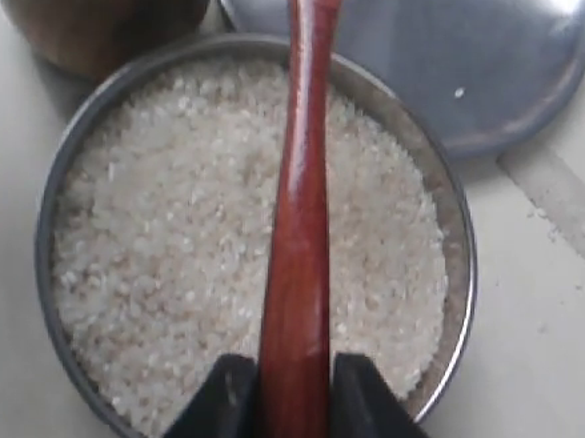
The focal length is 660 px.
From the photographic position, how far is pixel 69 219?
0.623 ft

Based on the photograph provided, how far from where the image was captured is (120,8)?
202 millimetres

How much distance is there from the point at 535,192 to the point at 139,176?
20.0 centimetres

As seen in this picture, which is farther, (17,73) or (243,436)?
(17,73)

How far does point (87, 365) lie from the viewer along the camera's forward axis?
18.4 cm

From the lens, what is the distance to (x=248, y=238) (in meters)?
0.208

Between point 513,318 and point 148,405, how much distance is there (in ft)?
0.581

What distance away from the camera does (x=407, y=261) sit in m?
0.223

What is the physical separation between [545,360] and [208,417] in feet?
0.793

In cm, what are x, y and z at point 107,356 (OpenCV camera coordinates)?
(-5.2, 3.9, 18.5)

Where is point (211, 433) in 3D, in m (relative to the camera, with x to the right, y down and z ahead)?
(-0.011, 0.028, 0.087)

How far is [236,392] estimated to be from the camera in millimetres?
98

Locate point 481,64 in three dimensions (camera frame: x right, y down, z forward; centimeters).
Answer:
(9.1, -7.4, 31.6)

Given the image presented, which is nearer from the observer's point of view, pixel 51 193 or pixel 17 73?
pixel 51 193

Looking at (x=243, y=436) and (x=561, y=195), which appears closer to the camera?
(x=243, y=436)

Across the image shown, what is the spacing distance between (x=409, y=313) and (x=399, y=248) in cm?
2.2

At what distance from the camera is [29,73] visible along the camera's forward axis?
0.837ft

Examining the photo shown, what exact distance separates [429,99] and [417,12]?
0.146ft

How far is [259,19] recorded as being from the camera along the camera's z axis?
27.4 centimetres

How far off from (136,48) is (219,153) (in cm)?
4.9

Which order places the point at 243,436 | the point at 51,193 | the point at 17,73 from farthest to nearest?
1. the point at 17,73
2. the point at 51,193
3. the point at 243,436

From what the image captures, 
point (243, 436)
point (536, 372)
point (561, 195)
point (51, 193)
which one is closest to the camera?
point (243, 436)

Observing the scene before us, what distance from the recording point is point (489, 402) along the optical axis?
0.282 m
